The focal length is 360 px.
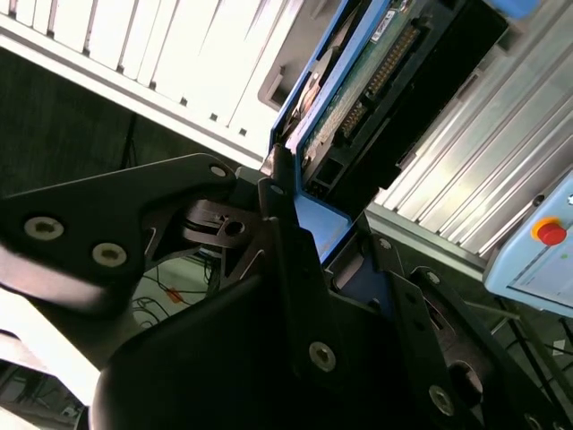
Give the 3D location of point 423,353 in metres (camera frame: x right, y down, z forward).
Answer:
(0.032, 0.033, 0.081)

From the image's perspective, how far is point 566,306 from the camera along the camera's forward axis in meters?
0.55

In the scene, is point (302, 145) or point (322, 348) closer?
point (322, 348)

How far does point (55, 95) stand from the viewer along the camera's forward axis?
4.022ft

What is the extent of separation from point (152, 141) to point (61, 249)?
134.2 centimetres

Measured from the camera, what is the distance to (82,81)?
1.368 ft

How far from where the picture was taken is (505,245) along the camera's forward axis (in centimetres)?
48.3

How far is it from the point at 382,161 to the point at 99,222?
9.2cm

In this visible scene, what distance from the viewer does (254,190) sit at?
11.7cm

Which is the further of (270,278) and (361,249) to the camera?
(361,249)

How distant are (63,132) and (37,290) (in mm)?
1488

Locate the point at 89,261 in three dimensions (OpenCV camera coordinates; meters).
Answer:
(-0.037, 0.009, 0.066)

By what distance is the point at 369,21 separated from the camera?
129 mm

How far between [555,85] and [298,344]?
490 mm

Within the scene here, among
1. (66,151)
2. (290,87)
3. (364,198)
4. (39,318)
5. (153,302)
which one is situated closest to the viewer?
(39,318)

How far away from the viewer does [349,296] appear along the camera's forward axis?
0.390 ft

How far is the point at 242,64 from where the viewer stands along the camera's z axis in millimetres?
405

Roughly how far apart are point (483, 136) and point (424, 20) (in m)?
0.40

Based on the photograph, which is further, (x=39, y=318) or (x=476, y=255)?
(x=476, y=255)

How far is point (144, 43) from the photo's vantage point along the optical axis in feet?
1.30

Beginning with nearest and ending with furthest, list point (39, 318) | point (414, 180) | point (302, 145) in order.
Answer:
point (39, 318) < point (302, 145) < point (414, 180)

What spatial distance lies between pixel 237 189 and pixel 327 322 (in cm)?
5.5

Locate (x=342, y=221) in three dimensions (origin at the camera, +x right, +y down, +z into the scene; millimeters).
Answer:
(21, 3, 134)
